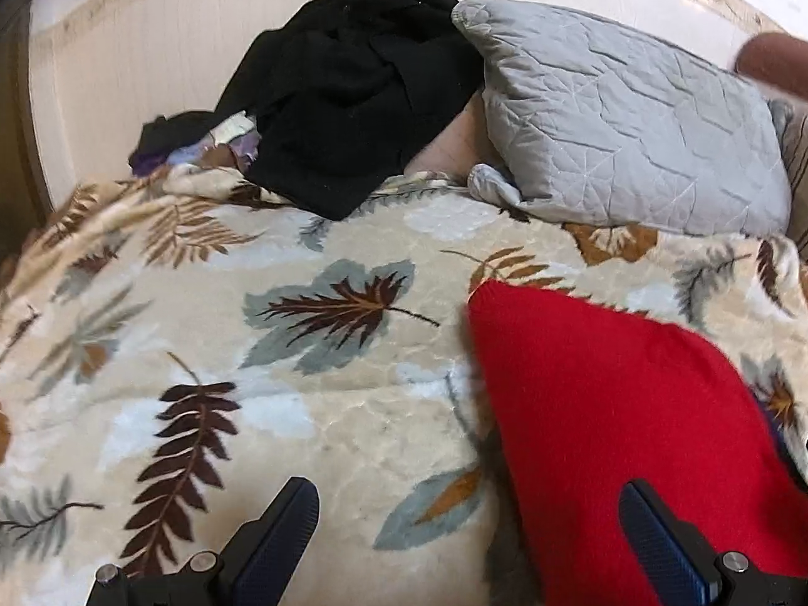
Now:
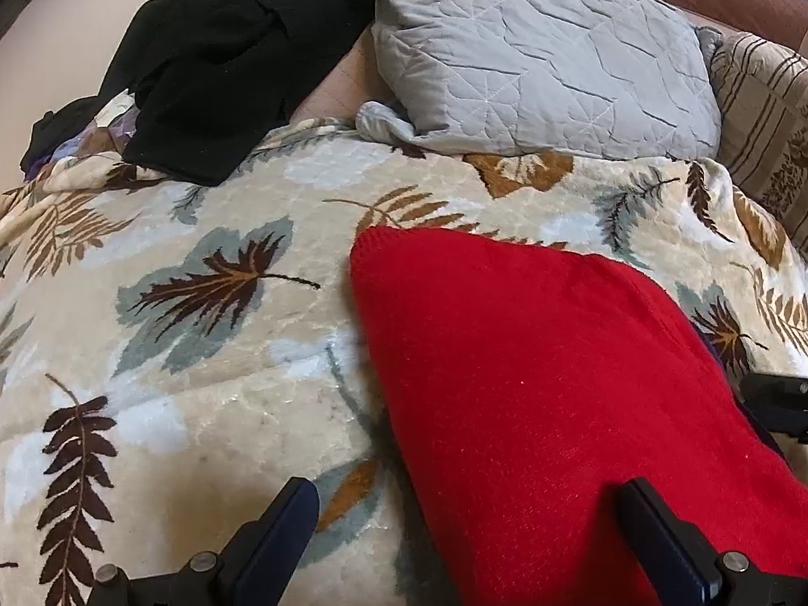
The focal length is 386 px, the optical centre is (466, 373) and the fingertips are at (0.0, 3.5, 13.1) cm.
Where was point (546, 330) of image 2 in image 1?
[635, 380]
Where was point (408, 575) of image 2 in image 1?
[495, 565]
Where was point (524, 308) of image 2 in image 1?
[618, 362]
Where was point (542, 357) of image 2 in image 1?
[624, 405]
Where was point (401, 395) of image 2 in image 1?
[509, 421]
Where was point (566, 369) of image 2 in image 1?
[644, 418]
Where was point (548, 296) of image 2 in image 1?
[632, 355]
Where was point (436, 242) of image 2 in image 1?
[542, 301]
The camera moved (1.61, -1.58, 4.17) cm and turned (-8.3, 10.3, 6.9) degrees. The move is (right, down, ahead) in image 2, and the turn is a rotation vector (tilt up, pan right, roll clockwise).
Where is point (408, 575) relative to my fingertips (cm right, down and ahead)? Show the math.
In image 1: (495, 565)
Lens distortion: large, but it has little effect on this depth
Corrected for the turn = (495, 565) rotated by (8.3, -10.3, -6.9) degrees = (444, 499)
Disparity in y = 499 - 575 = -76 px
Pixels from centre = 499 - 373 = 126 px
Depth = (focal length × move down - pixels from centre × move ahead) / disparity = (386 × (-1.58) - 126 × 4.17) / (-76) = (-609.88 - 525.42) / (-76) = -1135.3 / (-76) = 14.9 cm
Right of the camera ≈ -2.5 cm
Down from the camera ≈ 8.6 cm
Offset = (right, down, depth) - fingertips = (-2.5, 8.6, 14.9) - (0.0, 3.5, 13.1) = (-2.5, 5.1, 1.8) cm
Would closing now pinch that exact spot? no
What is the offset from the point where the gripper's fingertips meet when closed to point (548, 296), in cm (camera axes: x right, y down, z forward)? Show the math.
In image 1: (632, 355)
Lens distortion: too large to triangulate
Depth ≈ 18.0 cm
Right of the camera ≈ 4.0 cm
Down from the camera ≈ -3.7 cm
Offset = (right, down, depth) - fingertips = (4.0, -3.7, 18.0) - (0.0, 3.5, 13.1) = (4.0, -7.2, 4.9) cm
Would closing now pinch that exact spot? no
